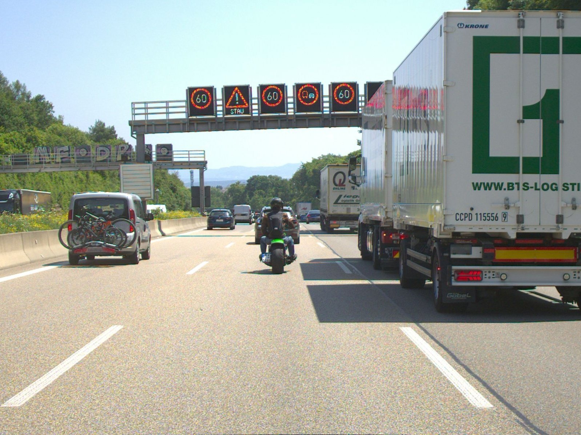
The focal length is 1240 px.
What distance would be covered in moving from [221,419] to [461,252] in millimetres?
8309

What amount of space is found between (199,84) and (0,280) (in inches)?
1701

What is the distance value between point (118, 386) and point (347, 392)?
6.06 ft

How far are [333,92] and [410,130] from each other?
44.1 meters

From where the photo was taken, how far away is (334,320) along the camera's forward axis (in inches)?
620

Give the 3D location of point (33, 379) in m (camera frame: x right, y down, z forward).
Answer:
(-2.16, 1.35, 10.47)

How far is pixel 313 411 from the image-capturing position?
29.3 feet

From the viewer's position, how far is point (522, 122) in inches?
613

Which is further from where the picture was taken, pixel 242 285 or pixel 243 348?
pixel 242 285

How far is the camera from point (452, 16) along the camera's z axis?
647 inches

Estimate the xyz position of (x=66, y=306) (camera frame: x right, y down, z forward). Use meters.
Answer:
(-3.21, 1.27, 17.82)

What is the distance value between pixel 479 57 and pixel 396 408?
7432mm

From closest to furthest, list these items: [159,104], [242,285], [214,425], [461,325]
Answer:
1. [214,425]
2. [461,325]
3. [242,285]
4. [159,104]

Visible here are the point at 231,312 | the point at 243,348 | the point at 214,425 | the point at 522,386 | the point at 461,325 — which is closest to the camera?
the point at 214,425

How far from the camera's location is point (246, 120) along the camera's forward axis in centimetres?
6704

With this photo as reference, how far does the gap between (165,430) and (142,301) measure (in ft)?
34.7

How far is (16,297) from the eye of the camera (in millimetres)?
19570

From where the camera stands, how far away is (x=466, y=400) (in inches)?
372

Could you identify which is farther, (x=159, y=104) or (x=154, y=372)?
(x=159, y=104)

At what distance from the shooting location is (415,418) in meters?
8.66

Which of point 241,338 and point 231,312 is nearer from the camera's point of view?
point 241,338

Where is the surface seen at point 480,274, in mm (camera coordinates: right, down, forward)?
(2412, 723, 15819)

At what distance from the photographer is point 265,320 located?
15671 mm
